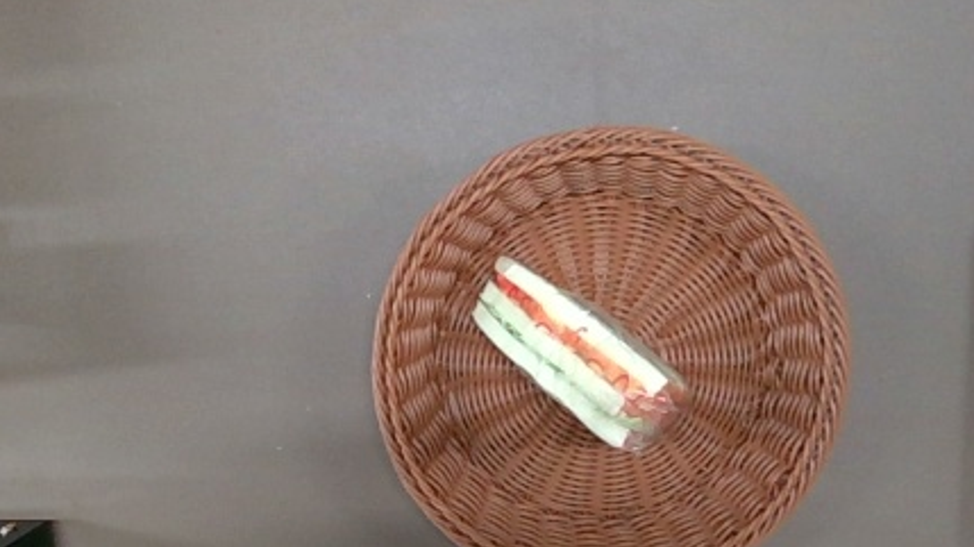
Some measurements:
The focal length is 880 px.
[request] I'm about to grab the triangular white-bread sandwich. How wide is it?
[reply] around 5.4 cm
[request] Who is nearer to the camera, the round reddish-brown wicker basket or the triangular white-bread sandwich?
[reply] the triangular white-bread sandwich
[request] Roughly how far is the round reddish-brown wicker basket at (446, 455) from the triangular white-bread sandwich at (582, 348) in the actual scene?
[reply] around 13.9 cm
